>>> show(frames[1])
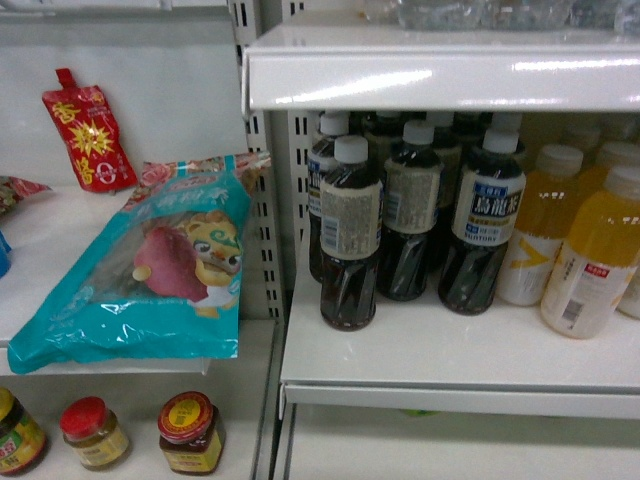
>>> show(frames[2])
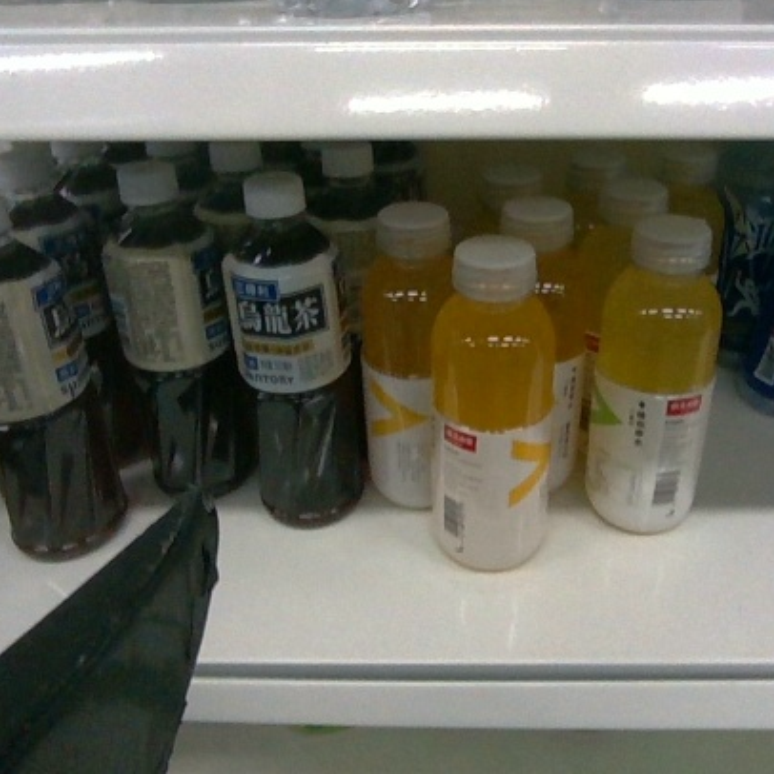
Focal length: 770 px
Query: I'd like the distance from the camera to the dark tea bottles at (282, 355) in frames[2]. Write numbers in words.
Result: forty centimetres
